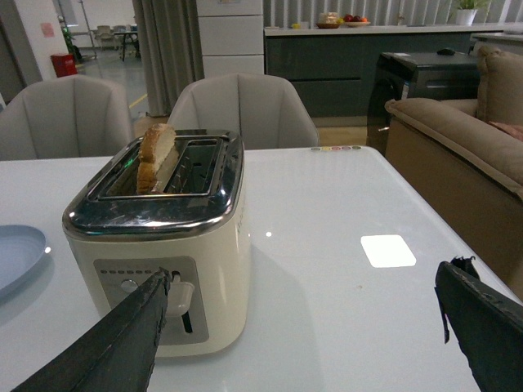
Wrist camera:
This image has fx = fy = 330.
Query: Report fingertip-to-toaster at (160, 245) range. I need it in centimeters. Leave out the unit.
Result: 17.8
